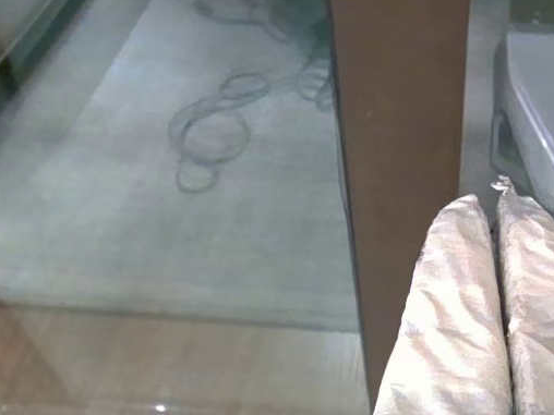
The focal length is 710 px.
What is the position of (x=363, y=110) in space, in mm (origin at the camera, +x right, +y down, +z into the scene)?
(59, -65, 482)

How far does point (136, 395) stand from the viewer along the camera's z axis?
104.9 cm

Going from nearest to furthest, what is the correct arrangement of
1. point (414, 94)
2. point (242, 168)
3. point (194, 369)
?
1. point (414, 94)
2. point (242, 168)
3. point (194, 369)

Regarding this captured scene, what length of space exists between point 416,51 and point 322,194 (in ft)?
0.816

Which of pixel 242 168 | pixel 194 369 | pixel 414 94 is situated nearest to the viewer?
pixel 414 94

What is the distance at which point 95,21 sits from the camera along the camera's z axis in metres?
0.586

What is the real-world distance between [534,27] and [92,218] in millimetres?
490

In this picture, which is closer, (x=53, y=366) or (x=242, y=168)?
(x=242, y=168)

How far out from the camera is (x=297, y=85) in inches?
22.82

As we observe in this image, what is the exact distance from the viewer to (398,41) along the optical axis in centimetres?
43.5

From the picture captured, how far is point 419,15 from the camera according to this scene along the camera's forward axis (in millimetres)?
417

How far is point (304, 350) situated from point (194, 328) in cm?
13.5

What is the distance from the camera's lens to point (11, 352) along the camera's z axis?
1.017m

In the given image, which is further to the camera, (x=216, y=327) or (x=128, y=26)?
(x=216, y=327)

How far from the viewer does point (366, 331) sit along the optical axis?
2.300 ft

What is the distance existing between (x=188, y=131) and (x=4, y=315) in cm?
43.9

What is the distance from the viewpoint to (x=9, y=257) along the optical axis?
2.795 feet

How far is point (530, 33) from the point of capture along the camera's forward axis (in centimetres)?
45.9

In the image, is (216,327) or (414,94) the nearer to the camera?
(414,94)

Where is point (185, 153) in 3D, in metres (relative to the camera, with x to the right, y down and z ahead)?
(-0.077, -0.048, 0.670)

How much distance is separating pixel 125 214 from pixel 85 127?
4.30 inches

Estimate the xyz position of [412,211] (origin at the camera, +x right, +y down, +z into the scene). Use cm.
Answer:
(10.7, 0.3, 54.9)

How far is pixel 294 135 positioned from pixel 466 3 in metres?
0.241
